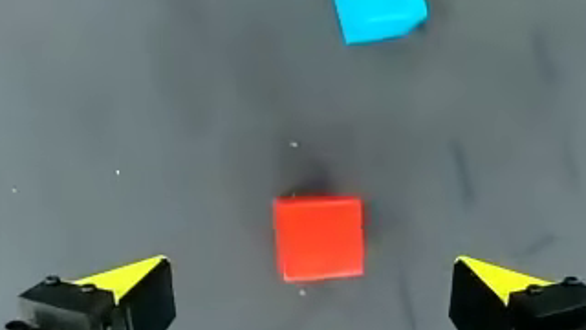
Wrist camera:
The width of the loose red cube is 33 millimetres.
